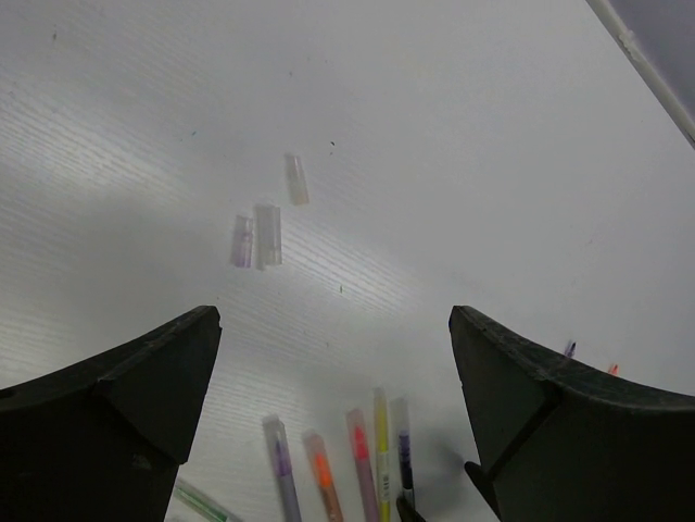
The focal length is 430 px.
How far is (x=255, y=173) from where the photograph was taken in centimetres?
28.2

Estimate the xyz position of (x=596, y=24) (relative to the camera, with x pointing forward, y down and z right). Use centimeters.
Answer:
(42.1, -24.3, 24.7)

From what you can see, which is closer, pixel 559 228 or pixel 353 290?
pixel 353 290

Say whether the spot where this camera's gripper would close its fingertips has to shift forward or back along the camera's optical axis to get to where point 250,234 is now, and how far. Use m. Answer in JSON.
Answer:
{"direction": "forward", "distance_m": 0.136}

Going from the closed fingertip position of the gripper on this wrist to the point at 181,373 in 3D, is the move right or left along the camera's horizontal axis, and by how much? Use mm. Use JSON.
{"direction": "left", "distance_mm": 40}

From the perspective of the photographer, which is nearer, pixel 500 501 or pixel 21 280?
pixel 500 501

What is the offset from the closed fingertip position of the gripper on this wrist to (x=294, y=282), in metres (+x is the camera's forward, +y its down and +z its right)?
(0.156, -0.005, -0.034)

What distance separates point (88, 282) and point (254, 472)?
17.5 cm

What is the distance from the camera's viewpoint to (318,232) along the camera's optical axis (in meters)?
0.309

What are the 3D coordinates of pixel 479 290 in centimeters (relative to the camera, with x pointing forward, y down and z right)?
(39.0, 2.2, 11.8)

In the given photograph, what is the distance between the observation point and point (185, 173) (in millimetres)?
262

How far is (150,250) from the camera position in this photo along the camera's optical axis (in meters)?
0.258

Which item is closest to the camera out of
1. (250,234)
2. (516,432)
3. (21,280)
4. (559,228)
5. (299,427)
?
(516,432)

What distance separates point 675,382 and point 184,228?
669 millimetres

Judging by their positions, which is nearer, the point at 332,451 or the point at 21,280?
the point at 21,280

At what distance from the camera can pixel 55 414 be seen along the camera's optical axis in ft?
0.222

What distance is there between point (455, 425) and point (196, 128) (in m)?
0.334

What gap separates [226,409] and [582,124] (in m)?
0.427

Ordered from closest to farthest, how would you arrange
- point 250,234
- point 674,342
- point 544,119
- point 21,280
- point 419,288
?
point 21,280 → point 250,234 → point 419,288 → point 544,119 → point 674,342

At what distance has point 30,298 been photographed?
0.765 feet

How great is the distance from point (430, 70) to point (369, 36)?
0.190 ft

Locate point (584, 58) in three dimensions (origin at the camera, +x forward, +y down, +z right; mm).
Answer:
(420, -208, 234)

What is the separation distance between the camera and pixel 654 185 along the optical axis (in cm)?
50.2

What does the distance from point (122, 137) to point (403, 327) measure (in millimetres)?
243

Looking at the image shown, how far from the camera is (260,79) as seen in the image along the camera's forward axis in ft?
0.906

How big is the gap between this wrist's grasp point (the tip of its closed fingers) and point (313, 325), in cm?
17.0

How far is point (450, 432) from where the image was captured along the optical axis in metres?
0.396
